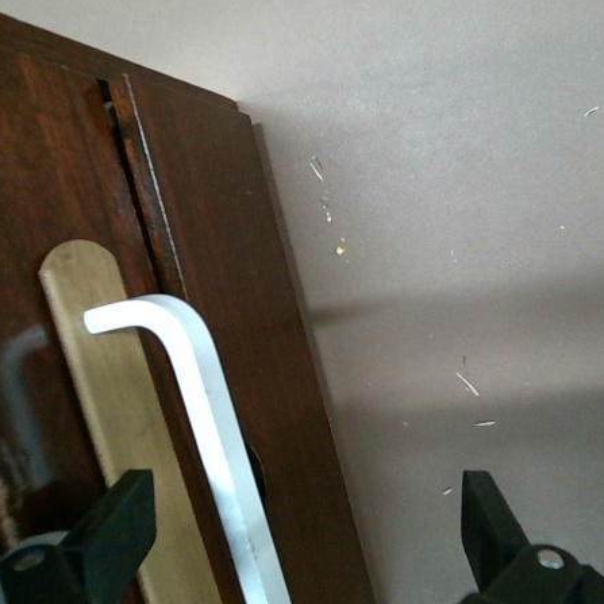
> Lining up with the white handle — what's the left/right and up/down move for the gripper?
left: 1.5 inches / up: 2.2 inches
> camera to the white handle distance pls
5.7 inches
